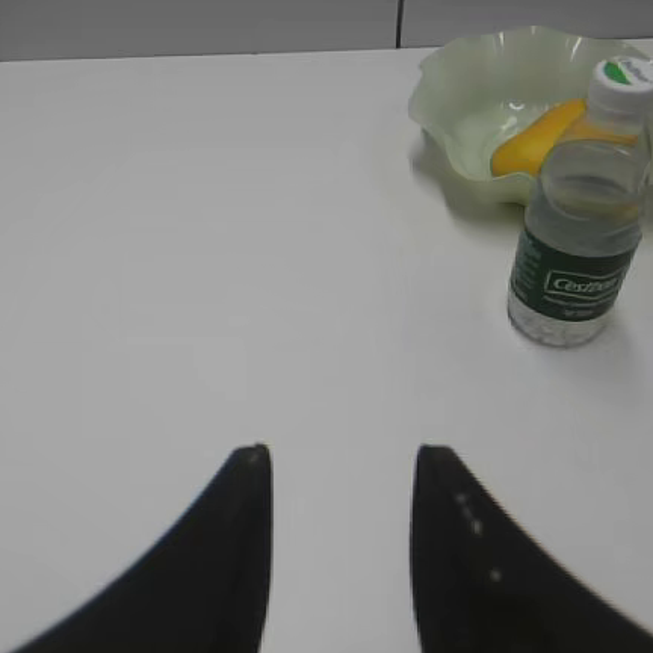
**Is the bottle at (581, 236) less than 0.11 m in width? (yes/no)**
yes

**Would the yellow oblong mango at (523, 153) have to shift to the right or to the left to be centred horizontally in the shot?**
left

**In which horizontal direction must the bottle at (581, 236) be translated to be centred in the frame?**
left

